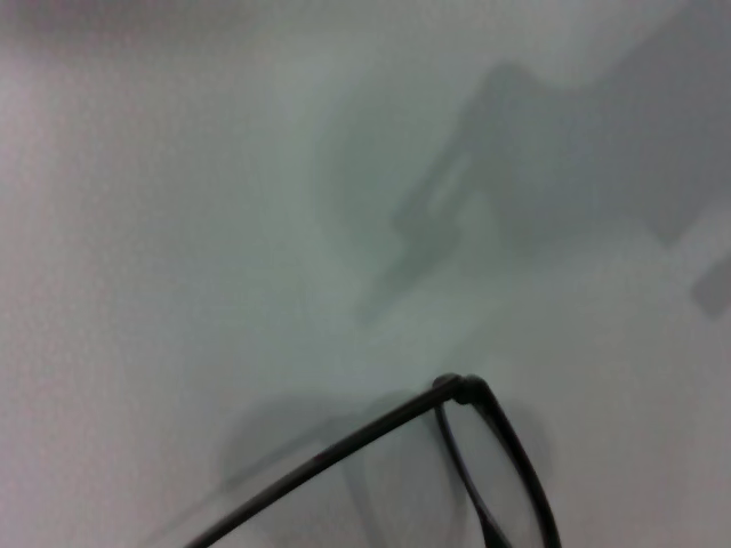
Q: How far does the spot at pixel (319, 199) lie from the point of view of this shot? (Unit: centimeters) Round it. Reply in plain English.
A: The camera sees the spot at pixel (319, 199) at a depth of 19 cm.
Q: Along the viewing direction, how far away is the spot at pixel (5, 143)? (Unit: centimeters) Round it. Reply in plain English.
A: The spot at pixel (5, 143) sits 16 cm from the camera.
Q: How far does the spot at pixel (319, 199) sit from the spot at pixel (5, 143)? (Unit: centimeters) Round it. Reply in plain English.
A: The Euclidean distance from the spot at pixel (5, 143) to the spot at pixel (319, 199) measures 8 cm.
